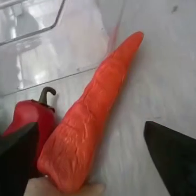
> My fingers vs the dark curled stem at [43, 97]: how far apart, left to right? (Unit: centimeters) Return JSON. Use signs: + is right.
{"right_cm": -3.8}
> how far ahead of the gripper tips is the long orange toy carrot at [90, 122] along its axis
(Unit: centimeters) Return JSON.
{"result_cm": 1.6}
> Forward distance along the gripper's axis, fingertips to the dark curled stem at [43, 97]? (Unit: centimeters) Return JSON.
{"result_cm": 5.2}
